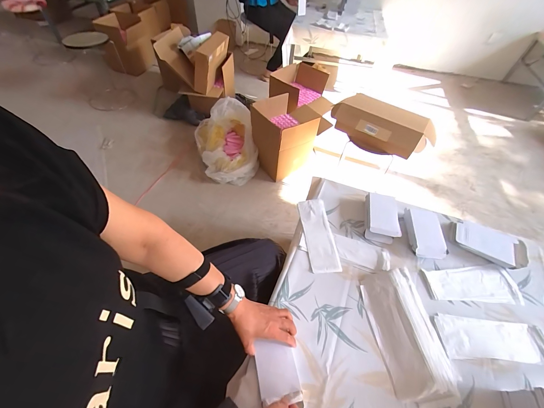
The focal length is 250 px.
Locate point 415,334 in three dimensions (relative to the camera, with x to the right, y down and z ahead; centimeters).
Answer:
(34.2, 31.1, 58.6)

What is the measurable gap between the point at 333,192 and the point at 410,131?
435 millimetres

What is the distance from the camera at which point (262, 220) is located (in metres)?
1.380

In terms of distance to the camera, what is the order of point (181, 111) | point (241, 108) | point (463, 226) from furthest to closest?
1. point (181, 111)
2. point (241, 108)
3. point (463, 226)

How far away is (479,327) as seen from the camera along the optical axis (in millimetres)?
630

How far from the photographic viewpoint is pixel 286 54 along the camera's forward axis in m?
2.231

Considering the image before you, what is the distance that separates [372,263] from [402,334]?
0.190m

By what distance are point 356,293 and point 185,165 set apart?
141.6 cm

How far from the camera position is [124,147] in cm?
173.0

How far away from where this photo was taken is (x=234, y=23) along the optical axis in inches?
93.86

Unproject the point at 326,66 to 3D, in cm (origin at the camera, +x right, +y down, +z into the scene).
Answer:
(51.0, -128.2, 228.1)

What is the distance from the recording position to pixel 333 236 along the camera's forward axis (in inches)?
30.49

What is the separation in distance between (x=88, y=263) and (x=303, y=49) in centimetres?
245.8

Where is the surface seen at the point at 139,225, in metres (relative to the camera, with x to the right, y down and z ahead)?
(-0.204, 0.034, 0.376)

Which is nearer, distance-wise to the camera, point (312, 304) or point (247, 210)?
point (312, 304)

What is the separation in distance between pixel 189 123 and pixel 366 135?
1332 millimetres

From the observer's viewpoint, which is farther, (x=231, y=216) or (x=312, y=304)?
(x=231, y=216)

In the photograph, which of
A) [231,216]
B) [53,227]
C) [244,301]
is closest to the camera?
[53,227]

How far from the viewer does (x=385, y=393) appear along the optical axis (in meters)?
0.530

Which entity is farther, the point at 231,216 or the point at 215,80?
the point at 215,80

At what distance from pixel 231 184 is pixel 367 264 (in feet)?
3.317

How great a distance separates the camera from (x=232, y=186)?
152.2cm

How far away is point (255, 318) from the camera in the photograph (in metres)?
0.512
